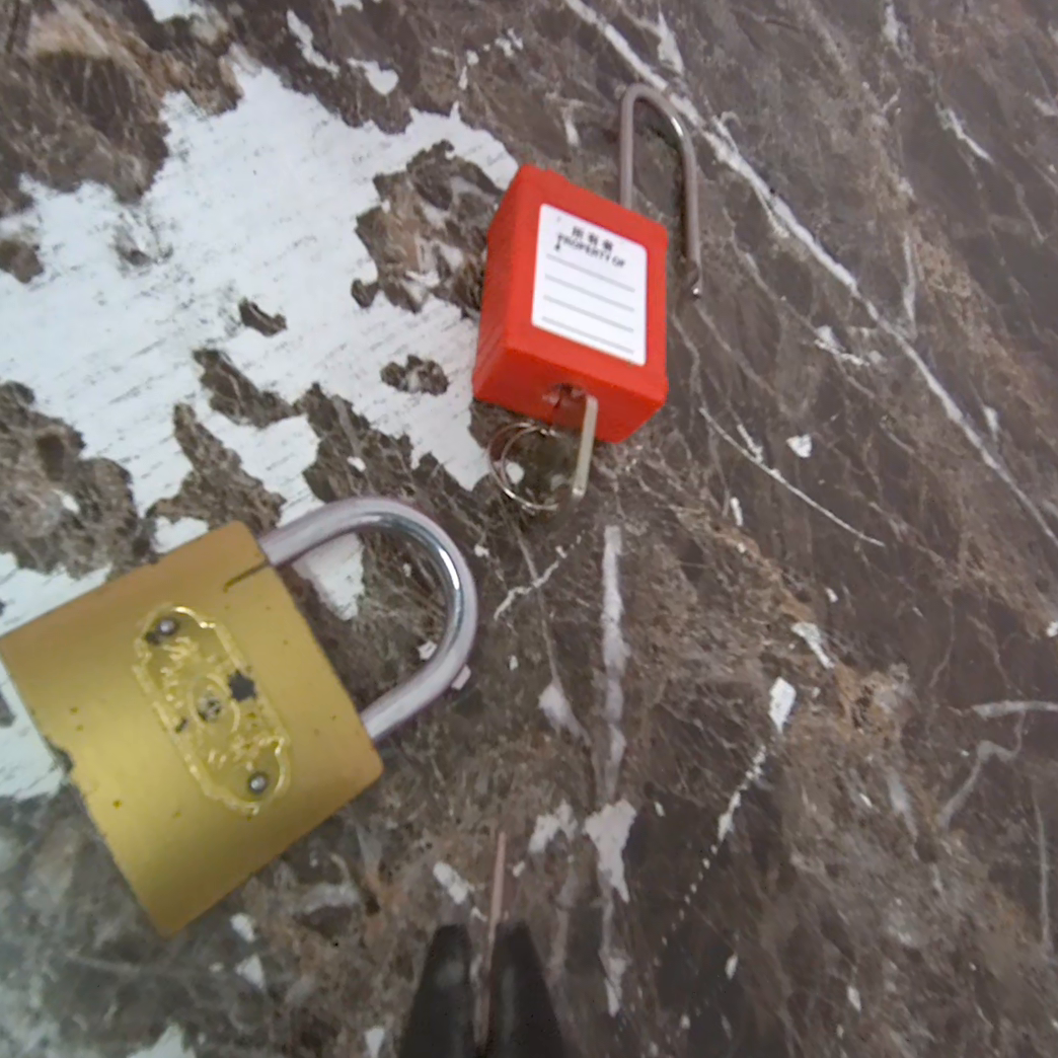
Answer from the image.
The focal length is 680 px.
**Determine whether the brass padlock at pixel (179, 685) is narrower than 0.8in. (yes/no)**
No

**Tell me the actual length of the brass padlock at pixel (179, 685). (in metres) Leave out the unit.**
0.070

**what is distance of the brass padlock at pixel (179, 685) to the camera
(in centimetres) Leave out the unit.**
10.2

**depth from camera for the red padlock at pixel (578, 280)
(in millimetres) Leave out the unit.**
145

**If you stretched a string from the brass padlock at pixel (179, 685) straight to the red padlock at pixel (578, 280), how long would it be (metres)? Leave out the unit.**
0.108

